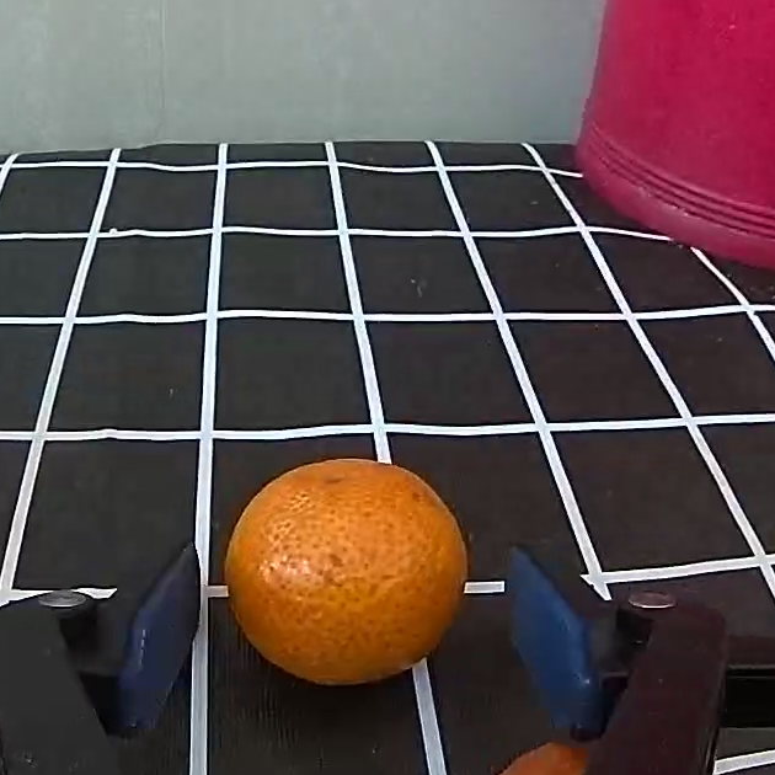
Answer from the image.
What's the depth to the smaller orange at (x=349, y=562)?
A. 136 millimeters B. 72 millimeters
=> A.
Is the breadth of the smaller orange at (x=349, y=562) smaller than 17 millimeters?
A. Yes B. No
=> B.
